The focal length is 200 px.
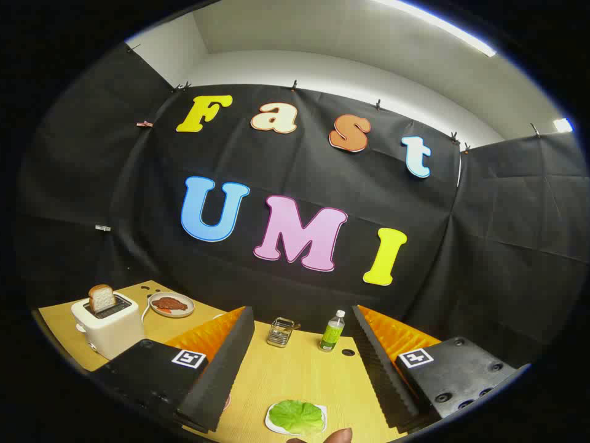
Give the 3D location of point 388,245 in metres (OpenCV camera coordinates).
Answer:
(0.411, 0.120, 0.814)

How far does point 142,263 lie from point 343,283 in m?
1.053

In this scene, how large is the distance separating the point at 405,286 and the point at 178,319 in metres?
0.988

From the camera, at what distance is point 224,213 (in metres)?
0.849

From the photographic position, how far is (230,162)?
872 millimetres

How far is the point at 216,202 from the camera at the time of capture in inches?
33.68

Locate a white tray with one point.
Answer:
[270, 424]

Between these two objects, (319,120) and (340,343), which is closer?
(340,343)

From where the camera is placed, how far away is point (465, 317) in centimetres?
56.5

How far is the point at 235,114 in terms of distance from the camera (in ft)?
2.956

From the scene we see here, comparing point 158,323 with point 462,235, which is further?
point 462,235

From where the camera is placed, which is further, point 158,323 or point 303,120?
point 303,120

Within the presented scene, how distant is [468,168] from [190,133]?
1545 millimetres

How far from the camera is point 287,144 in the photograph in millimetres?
868

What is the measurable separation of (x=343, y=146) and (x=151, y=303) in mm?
1135

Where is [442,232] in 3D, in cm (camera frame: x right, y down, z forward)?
(72.6, 5.3, 80.6)

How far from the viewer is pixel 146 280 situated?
2.792 ft

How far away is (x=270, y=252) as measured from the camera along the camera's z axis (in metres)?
0.826
